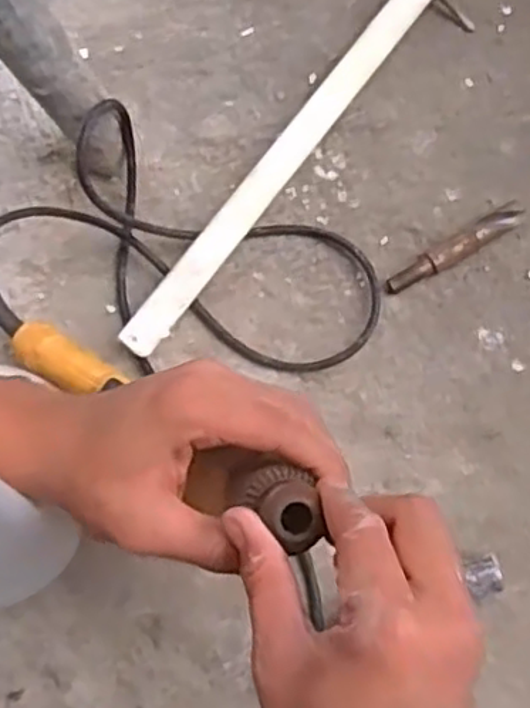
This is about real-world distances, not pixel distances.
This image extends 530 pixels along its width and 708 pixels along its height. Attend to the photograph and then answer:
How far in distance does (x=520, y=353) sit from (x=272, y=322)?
0.612ft

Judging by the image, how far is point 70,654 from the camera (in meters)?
0.581

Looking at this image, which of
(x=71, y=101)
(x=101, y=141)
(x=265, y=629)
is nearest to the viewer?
(x=265, y=629)

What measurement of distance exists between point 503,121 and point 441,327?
176 mm

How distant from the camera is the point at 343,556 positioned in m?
0.322

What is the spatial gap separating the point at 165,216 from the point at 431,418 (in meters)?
0.253

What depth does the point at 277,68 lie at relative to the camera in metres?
0.647

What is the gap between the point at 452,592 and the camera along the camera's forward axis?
312mm

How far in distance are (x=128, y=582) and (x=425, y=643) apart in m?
0.332

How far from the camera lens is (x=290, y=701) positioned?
0.314m

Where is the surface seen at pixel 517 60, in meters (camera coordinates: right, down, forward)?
(0.204, -0.237, 0.637)

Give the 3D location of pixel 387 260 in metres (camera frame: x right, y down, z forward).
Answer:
(0.093, -0.071, 0.613)

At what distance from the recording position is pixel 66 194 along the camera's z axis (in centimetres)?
64.4

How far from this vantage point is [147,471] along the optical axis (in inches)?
14.94

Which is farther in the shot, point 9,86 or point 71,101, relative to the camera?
point 9,86

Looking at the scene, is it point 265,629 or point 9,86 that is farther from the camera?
point 9,86

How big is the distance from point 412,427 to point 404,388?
2.9 cm

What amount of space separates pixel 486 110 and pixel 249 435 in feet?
1.291

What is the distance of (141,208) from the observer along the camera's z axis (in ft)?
2.080

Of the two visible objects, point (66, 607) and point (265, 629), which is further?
point (66, 607)

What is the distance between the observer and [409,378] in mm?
598

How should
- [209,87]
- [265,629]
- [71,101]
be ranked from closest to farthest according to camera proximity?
[265,629] → [71,101] → [209,87]

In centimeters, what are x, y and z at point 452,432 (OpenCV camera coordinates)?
(13.6, 5.7, 58.6)
